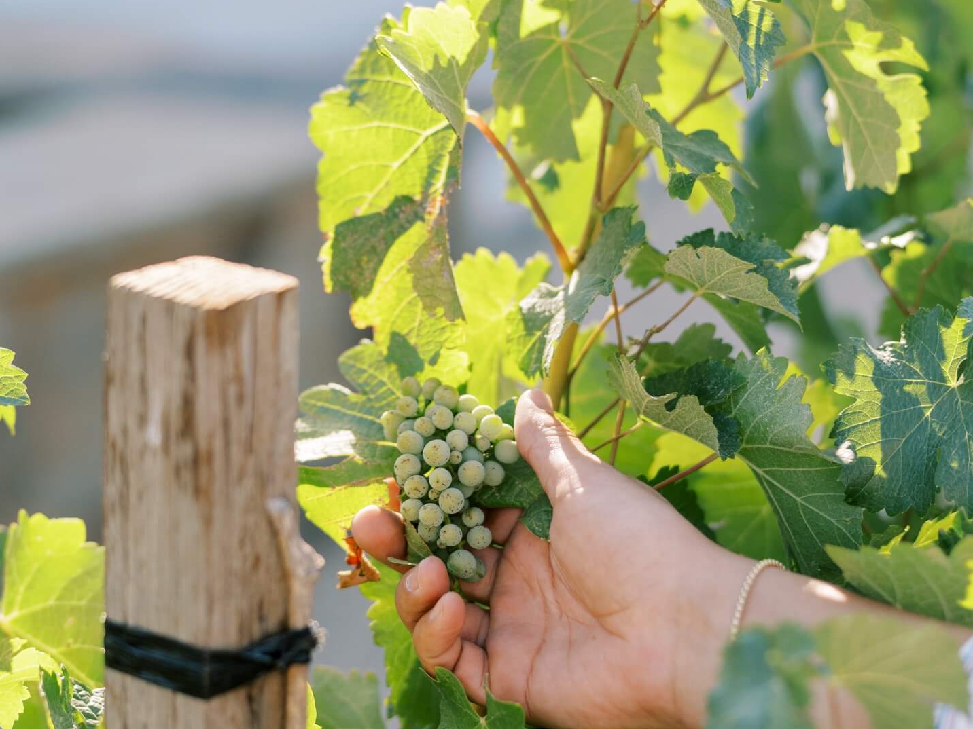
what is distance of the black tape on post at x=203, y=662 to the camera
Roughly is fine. 866 mm
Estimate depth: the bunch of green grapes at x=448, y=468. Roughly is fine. 1018 mm
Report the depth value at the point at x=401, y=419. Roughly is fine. 1035 mm
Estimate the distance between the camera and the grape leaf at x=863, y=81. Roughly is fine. 1094 mm
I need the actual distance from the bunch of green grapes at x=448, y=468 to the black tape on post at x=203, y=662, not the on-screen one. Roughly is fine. 191 mm
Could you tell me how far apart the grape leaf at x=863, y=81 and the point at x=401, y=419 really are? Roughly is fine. 284 mm
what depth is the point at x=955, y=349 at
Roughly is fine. 1006 mm
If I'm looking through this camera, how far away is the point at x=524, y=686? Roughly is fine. 1026 mm
